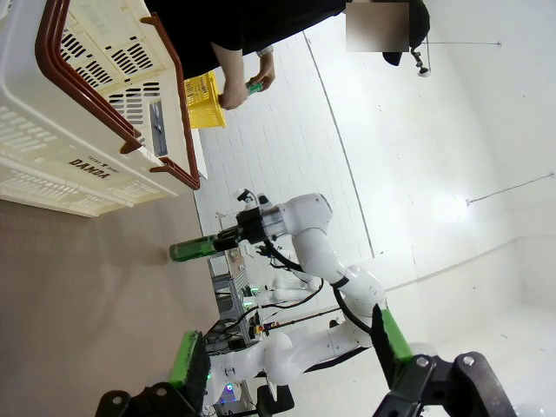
Guess how far the spot at x=312, y=36 is from the lens. [metres] Leave out the unit. 4.37
Which has the larger depth value, the Shopping basket at x=82, y=165 or the spot at x=248, y=176? spot at x=248, y=176
Depth-wise, which is further back, the spot at x=375, y=393 or the spot at x=96, y=25? spot at x=375, y=393
The spot at x=533, y=169 and the spot at x=178, y=234: which one is nearer to the camera? spot at x=178, y=234
Please tell me the depth of the spot at x=301, y=84 as seen from the camera. [metres] Leave out the unit. 4.33
Calculate the distance from the Shopping basket at x=82, y=165 to the spot at x=248, y=176. [metres] Leave out the unit. 4.12
